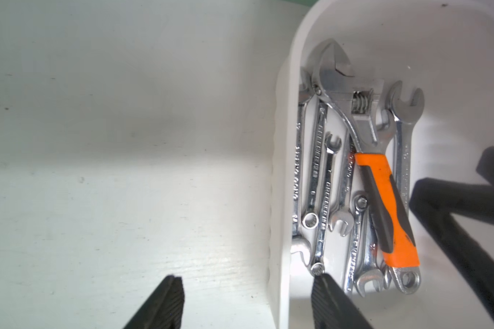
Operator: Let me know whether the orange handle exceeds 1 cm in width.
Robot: Yes
